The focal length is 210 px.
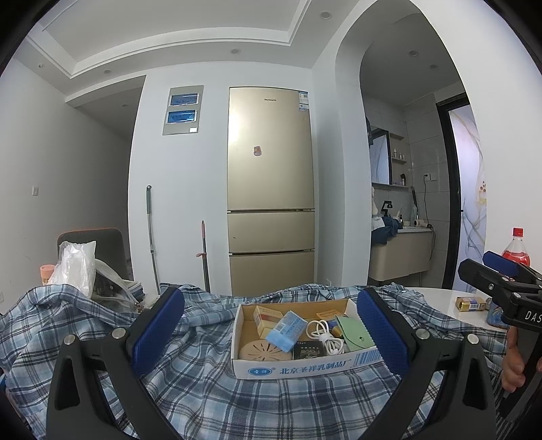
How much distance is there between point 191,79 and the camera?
4.960ft

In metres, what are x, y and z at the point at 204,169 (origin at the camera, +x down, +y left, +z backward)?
(-0.495, 0.559, -1.622)

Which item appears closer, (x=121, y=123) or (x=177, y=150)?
(x=177, y=150)

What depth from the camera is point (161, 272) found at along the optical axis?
161.9 cm

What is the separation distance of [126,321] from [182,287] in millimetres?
219

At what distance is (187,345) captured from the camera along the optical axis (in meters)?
0.305

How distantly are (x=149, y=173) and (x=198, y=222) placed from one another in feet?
2.060

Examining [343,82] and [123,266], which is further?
[343,82]

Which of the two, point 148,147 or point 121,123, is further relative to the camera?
point 121,123

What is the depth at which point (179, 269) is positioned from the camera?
5.401ft

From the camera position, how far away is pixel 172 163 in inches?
61.81

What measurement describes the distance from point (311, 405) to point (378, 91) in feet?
8.502

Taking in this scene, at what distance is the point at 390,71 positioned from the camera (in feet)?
4.369

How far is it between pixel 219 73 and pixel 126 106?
1509 millimetres

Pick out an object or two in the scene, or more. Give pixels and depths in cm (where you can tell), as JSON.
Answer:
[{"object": "white table", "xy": [437, 298], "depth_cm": 43.1}, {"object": "blue plaid shirt", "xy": [203, 389], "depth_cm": 19.6}, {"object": "chair", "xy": [102, 244], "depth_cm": 66.1}, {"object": "green pouch", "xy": [356, 333], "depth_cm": 29.0}, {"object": "shallow cardboard box", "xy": [305, 367], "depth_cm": 23.5}, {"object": "plastic bag", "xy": [76, 264]}]

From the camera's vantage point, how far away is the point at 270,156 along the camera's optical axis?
119.7 cm

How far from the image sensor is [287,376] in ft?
0.777

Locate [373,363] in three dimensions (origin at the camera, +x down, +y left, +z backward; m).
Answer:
(0.211, -0.160, -0.247)
